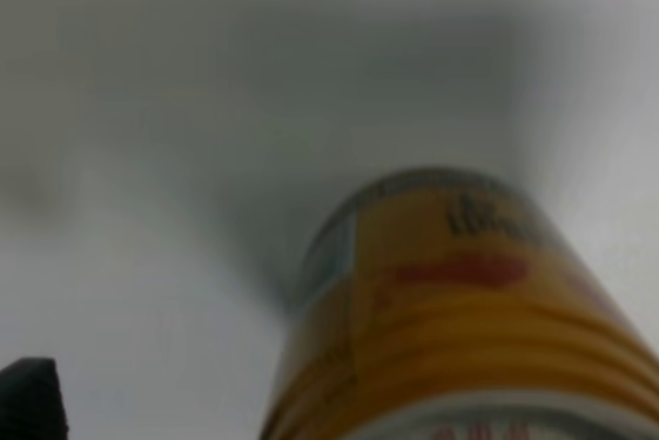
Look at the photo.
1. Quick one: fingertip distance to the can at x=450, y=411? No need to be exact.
Around 4 centimetres, I'd say.
